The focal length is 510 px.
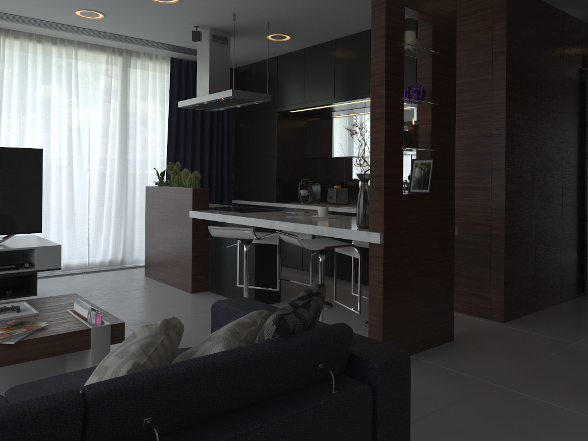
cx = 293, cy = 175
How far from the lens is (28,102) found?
17.7ft

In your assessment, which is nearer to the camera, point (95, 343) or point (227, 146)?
point (95, 343)

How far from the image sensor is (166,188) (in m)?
5.04

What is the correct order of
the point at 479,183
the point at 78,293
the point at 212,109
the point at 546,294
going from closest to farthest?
the point at 479,183
the point at 546,294
the point at 78,293
the point at 212,109

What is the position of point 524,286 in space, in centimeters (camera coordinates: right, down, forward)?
(181, 88, 399)

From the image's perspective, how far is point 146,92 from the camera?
6.14m

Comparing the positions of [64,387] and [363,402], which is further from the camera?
[64,387]

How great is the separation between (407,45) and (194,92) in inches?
161

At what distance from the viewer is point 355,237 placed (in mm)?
3027

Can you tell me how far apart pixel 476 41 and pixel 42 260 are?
3.84m

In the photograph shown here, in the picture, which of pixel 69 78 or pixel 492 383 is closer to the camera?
pixel 492 383

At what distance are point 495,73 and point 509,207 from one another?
3.35ft

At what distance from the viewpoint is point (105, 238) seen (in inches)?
232

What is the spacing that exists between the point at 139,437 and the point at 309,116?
5.45m

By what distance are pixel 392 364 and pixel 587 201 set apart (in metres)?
3.89

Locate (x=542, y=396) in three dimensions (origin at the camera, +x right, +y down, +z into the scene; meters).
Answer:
(1.23, 1.10, 2.51)

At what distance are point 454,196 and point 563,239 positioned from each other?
5.68 feet

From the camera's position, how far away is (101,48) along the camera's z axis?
19.2 ft

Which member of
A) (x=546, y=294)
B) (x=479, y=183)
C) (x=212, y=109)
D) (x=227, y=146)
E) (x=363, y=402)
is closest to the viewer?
(x=363, y=402)

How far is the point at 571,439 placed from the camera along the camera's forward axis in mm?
2097

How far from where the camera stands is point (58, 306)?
2.82 m

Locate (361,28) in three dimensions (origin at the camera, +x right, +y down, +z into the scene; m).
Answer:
(0.67, -1.45, 5.01)

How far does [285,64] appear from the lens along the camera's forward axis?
605cm
